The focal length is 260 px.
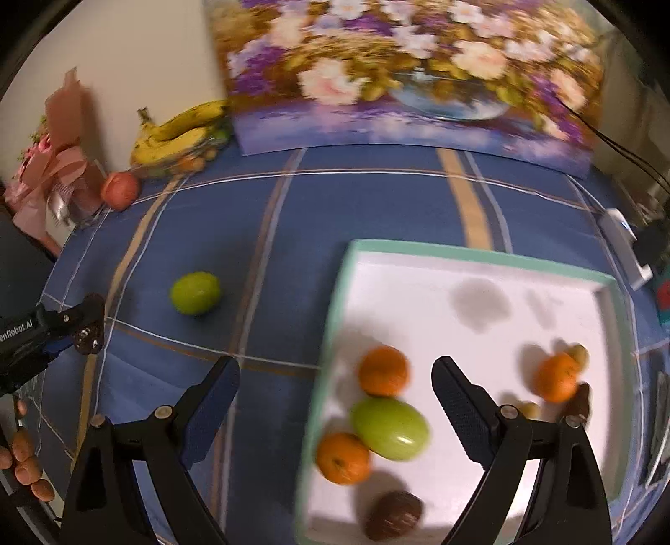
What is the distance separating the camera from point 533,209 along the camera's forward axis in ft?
0.744

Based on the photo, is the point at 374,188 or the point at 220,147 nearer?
the point at 374,188

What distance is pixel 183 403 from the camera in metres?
0.069

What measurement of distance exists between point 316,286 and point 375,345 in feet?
0.232

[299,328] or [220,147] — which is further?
[220,147]

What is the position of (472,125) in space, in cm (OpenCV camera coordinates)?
(18.8, -22.1, 26.0)

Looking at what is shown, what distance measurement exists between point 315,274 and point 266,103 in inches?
10.29

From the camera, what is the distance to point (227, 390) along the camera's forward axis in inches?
3.53

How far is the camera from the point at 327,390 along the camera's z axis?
15.7 centimetres

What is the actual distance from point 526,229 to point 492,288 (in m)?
0.095

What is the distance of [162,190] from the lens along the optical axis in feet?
1.137

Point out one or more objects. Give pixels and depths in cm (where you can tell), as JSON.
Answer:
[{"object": "white tray", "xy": [482, 254], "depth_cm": 18.2}, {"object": "green fruit", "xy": [390, 428], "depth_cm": 12.6}, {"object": "flower painting", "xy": [402, 71], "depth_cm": 22.6}, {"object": "power strip", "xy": [628, 247]}]

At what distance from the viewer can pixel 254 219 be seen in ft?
0.869

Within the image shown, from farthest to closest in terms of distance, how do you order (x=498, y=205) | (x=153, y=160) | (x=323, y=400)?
(x=153, y=160)
(x=498, y=205)
(x=323, y=400)

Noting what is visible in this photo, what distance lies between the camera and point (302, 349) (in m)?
0.194

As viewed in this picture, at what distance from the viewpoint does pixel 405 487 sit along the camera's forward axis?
0.132m

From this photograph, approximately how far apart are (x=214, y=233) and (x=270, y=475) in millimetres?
249

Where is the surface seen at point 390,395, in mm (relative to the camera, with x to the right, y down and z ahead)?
(35, 67, 148)
